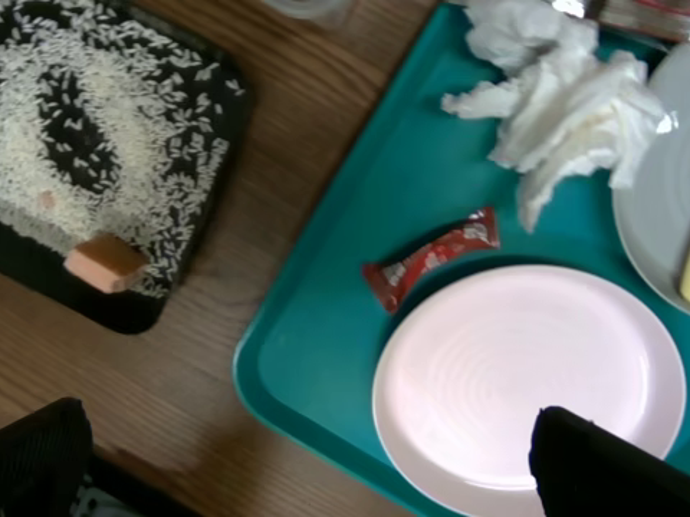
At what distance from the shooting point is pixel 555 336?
0.31 m

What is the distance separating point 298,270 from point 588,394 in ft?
0.68

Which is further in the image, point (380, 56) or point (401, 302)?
point (401, 302)

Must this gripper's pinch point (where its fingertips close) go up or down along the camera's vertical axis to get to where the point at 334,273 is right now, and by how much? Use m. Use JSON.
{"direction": "up", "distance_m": 0.024}

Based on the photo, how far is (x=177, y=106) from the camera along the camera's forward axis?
0.29 meters

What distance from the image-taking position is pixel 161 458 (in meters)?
0.37

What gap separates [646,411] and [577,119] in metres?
0.21

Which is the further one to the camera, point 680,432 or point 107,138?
point 680,432

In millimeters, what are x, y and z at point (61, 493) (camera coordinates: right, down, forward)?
(-52, 43, 82)

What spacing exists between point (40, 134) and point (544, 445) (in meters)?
0.34

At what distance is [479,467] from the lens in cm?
34.0

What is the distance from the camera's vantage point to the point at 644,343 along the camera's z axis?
0.30 meters

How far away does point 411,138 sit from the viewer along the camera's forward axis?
28.2 cm

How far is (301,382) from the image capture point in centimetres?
33.5

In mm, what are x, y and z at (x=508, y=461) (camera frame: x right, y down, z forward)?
(115, 144, 337)

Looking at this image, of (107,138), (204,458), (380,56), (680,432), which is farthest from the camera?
(204,458)

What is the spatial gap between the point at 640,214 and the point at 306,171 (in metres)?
0.20

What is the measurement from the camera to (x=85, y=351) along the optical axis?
0.34 metres

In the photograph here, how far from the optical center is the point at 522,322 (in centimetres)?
30.6

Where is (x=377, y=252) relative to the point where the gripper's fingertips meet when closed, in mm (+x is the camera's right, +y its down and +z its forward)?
(28, -38, 208)

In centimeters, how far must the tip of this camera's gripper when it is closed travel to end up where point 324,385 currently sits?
24.6

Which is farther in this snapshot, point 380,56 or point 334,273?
point 334,273

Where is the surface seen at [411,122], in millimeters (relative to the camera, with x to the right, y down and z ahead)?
(39, -80, 279)

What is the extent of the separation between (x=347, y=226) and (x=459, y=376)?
12.7 centimetres

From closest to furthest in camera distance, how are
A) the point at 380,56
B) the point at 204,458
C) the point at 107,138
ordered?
the point at 380,56 < the point at 107,138 < the point at 204,458

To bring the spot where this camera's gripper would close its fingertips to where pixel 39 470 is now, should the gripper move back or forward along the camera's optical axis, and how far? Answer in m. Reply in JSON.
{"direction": "back", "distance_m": 0.020}

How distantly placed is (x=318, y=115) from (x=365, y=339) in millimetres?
150
